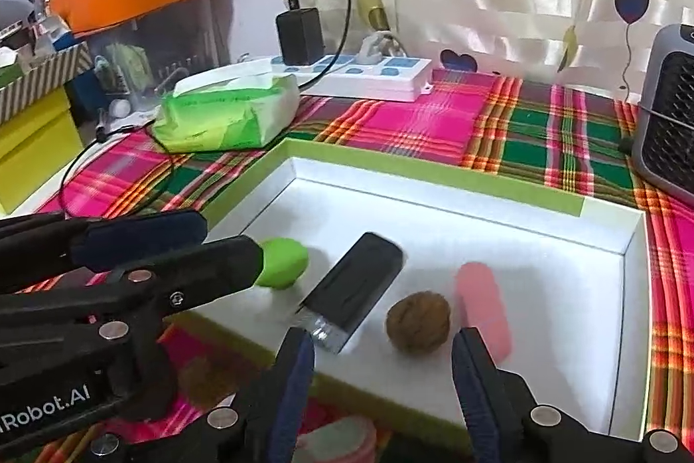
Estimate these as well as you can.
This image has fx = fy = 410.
I need the width of the brown walnut at [418, 323]. In inches, please. Return JSON.
Answer:
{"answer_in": 1.2}
What's the depth to the pink bar at [485, 309] (inches)? Return JSON.
Answer:
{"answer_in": 6.9}
Could you work out the distance between the pink bar at [485, 309] and the brown walnut at [418, 323] (inches)? Return JSON.
Answer:
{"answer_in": 1.2}
